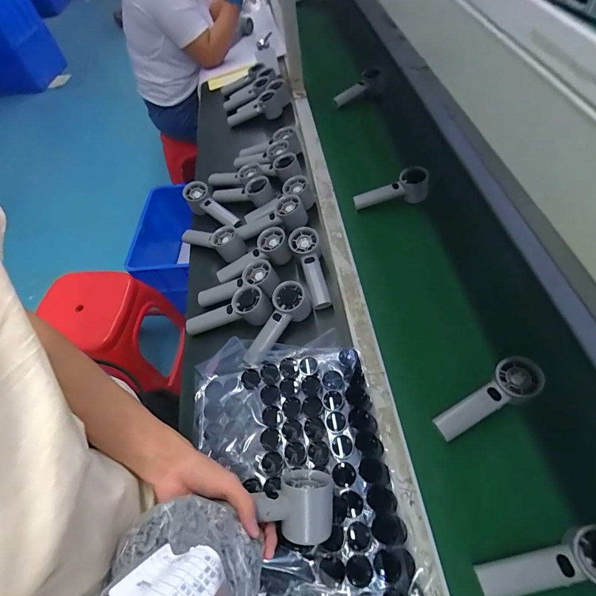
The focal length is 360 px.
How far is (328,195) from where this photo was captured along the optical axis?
0.811m

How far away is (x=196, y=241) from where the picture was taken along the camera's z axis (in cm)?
75.5

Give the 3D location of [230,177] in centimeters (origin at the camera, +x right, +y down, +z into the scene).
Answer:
(-16.1, -28.6, 84.8)

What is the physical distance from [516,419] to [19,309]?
62.0 centimetres

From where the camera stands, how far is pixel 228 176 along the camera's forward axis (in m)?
0.854

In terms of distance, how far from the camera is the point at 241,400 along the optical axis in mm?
552

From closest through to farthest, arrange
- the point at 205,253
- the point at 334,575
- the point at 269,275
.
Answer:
the point at 334,575, the point at 269,275, the point at 205,253

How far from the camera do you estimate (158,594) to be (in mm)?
235

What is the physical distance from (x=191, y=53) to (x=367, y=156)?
0.770 meters

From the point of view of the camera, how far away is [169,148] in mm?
1522

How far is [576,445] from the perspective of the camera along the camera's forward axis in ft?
1.626

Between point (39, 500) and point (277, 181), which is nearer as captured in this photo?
point (39, 500)

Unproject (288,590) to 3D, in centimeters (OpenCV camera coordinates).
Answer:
(-1.0, 33.0, 40.2)

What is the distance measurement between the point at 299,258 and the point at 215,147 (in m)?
0.573

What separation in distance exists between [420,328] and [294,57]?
0.863 meters

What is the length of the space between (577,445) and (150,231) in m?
1.717

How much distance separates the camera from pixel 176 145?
4.916ft

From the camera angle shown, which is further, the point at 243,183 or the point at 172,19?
the point at 172,19

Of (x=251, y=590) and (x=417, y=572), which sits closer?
(x=251, y=590)

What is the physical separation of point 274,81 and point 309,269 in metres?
0.690

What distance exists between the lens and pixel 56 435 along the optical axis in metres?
0.255

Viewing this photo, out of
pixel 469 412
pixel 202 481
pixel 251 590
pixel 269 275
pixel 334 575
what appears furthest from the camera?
pixel 269 275

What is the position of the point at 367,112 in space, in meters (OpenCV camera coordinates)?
(0.197, -0.529, 1.015)
